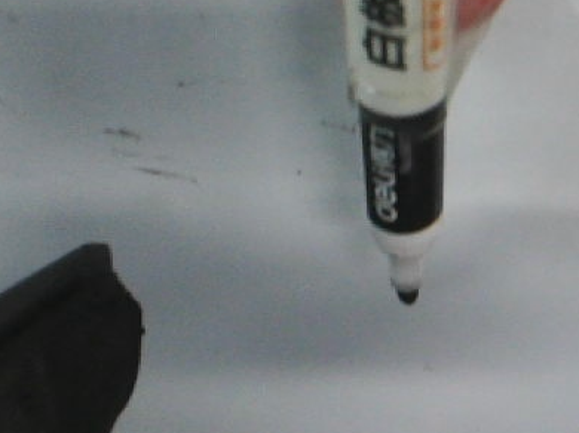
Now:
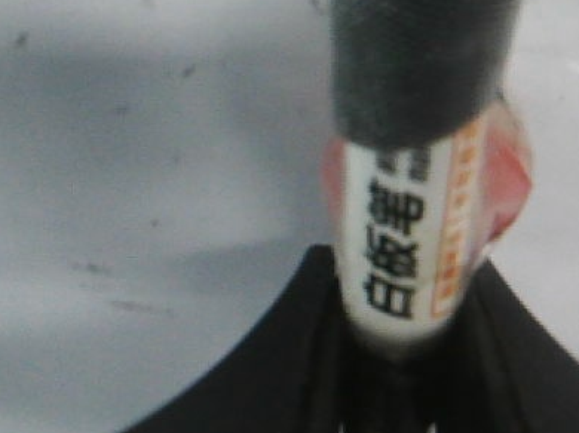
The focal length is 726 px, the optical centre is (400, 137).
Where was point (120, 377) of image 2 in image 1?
[150, 242]
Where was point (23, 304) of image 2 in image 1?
[60, 168]
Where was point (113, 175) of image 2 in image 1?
[143, 34]
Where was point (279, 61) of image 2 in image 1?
out of view
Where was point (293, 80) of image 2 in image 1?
out of view
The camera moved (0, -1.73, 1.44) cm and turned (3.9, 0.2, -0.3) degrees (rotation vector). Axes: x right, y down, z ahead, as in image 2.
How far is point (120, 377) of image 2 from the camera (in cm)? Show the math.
Same point in image 1: (150, 242)
Lens distortion: small
Corrected for the turn = (150, 242) rotated by (-3.9, -0.2, 0.3) degrees = (143, 292)
Parallax in y = 292 − 377 = -85 px
Pixels from centre = 292 − 137 = 155 px
Depth = (focal length × move down − pixels from centre × move ahead) / parallax = (726 × (-1.73) − 155 × 1.44) / (-85) = (-1255.98 − 223.2) / (-85) = -1479.18 / (-85) = 17.4 cm
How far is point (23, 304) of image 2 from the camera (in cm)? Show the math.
Same point in image 1: (60, 168)
Lens distortion: small
Corrected for the turn = (60, 168) rotated by (-3.9, -0.2, 0.3) degrees = (55, 216)
Parallax in y = 216 − 304 = -88 px
Pixels from centre = 216 − 137 = 79 px
Depth = (focal length × move down − pixels from centre × move ahead) / parallax = (726 × (-1.73) − 79 × 1.44) / (-88) = (-1255.98 − 113.76) / (-88) = -1369.74 / (-88) = 15.6 cm
